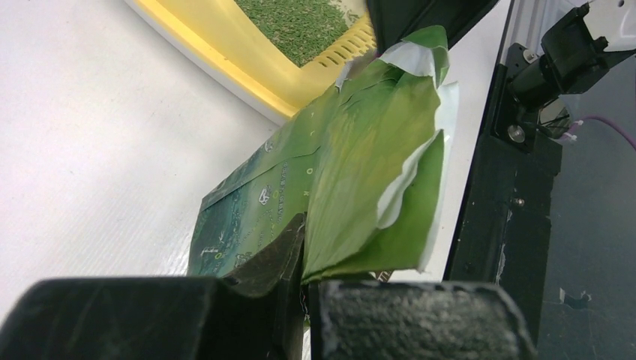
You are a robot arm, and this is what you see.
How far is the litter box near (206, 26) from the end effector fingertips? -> roughly 9.3 inches
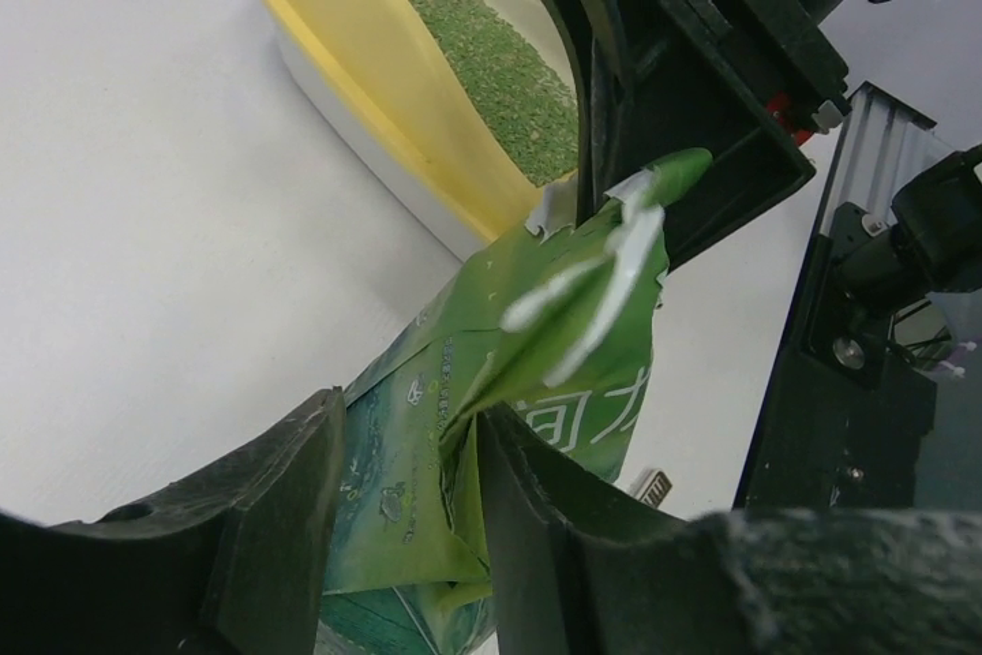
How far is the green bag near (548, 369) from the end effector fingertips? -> roughly 1.4 inches
